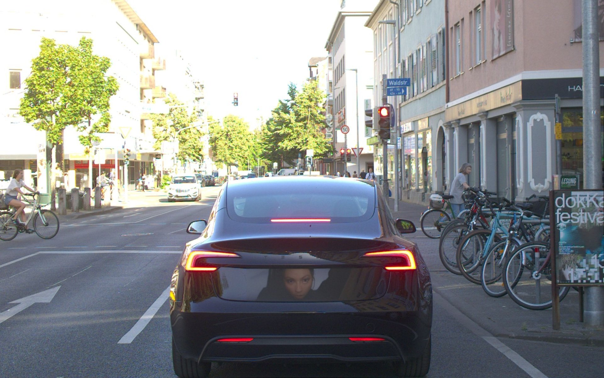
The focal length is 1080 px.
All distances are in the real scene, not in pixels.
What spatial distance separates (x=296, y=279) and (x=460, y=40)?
3427 centimetres

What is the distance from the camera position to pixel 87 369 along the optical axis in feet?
27.1

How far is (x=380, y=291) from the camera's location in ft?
22.5

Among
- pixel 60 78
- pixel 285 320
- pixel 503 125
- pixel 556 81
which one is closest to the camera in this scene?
pixel 285 320

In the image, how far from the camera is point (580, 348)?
30.4ft

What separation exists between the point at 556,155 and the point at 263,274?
22.4 m

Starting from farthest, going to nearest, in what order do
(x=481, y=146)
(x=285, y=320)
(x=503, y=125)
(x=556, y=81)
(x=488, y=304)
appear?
(x=481, y=146), (x=503, y=125), (x=556, y=81), (x=488, y=304), (x=285, y=320)

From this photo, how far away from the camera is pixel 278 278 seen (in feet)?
22.7

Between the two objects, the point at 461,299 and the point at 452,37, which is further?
the point at 452,37

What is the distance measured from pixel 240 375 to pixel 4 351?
279 cm

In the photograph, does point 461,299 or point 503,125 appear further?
point 503,125

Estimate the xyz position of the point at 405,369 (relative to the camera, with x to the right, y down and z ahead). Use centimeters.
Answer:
(72, 124, 733)

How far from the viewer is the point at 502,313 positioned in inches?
443

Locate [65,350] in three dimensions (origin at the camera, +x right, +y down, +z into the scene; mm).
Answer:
(-1997, 1399, 9177)

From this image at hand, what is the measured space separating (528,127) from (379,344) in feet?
74.4

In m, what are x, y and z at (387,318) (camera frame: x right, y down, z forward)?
(0.56, 0.84, 6.86)

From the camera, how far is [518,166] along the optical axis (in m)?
31.3

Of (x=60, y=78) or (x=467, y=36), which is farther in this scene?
(x=60, y=78)

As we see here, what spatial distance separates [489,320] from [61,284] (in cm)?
643

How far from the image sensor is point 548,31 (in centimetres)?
2832

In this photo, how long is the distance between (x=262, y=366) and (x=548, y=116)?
22583 millimetres

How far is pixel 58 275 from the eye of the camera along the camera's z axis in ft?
52.1

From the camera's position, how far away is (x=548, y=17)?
1114 inches
